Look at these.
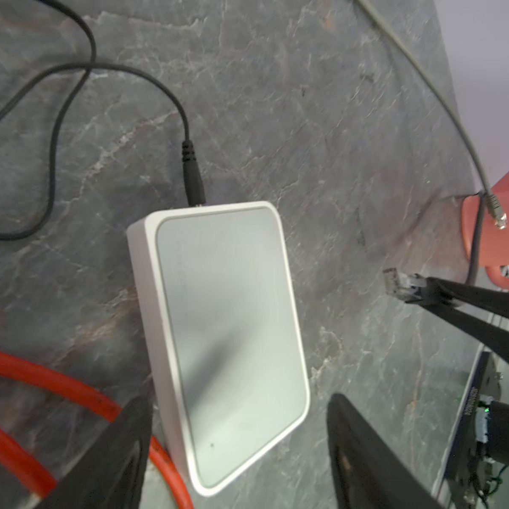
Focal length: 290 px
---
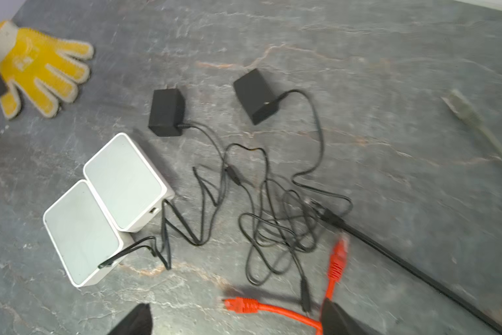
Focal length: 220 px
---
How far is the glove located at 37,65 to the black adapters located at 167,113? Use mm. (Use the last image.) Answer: 278mm
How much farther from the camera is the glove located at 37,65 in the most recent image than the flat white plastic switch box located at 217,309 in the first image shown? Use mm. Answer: 243mm
